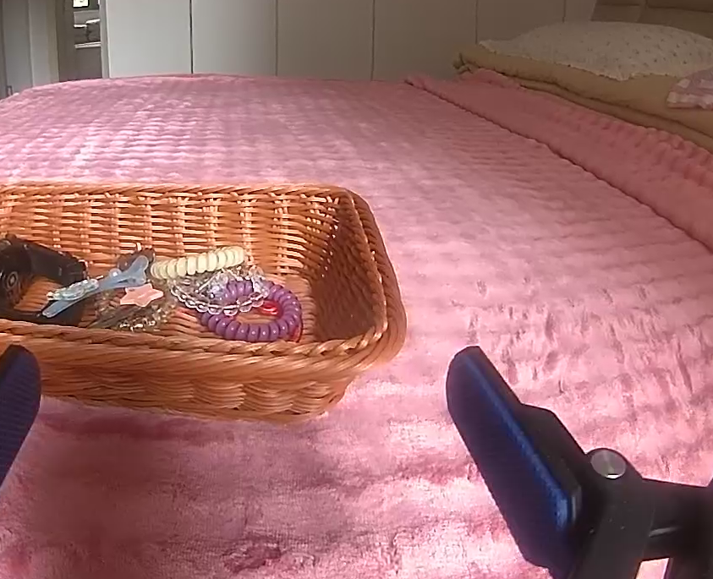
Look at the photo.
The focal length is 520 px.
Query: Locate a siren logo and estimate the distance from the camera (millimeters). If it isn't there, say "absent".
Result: absent
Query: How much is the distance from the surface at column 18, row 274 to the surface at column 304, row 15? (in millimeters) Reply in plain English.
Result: I get 1991 mm.
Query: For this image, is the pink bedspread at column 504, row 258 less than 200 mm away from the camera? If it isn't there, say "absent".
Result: No
